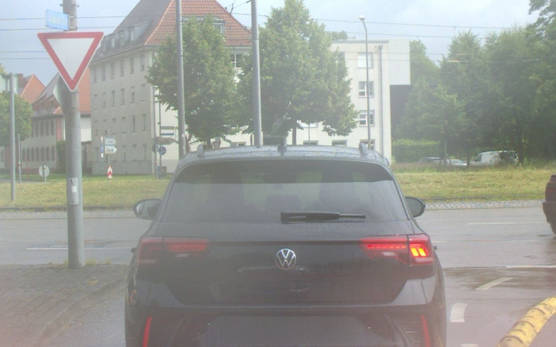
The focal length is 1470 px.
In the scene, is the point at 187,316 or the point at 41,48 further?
the point at 41,48

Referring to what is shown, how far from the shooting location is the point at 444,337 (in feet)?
25.1

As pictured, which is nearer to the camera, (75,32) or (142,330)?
(142,330)

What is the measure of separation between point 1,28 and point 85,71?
1141mm

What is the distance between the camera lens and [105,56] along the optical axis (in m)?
18.0

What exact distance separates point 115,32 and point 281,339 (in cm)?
1104

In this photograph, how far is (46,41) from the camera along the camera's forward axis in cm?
1789

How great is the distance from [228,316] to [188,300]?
232 mm

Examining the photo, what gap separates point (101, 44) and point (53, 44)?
595 millimetres

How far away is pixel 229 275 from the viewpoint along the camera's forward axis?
24.9 feet

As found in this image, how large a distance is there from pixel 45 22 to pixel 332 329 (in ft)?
36.6

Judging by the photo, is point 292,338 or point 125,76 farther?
point 125,76

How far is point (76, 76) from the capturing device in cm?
1798

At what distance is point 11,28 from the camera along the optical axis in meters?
17.9

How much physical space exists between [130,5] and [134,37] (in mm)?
388

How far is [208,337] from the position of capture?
7626mm

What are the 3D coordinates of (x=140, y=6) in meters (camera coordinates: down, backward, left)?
(-2.05, -18.08, 1.69)

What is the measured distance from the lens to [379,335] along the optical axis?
24.9 ft

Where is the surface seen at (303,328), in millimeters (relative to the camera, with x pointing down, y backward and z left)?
(786, -7525, -131)

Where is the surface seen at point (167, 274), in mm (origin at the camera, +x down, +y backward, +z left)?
(520, -7624, 576)

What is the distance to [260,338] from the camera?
7.60 m
